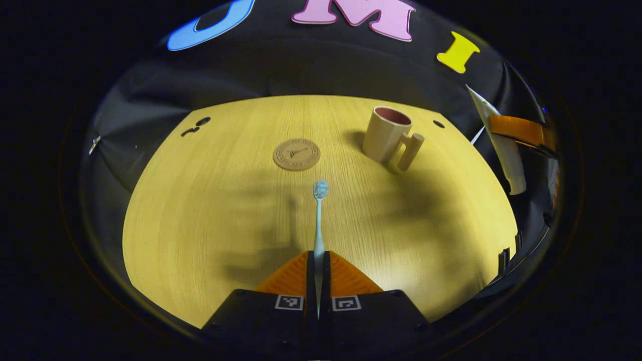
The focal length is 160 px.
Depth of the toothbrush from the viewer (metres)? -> The depth is 0.174 meters.
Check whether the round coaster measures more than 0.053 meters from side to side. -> Yes
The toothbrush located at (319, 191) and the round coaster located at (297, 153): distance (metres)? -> They're about 0.155 meters apart.
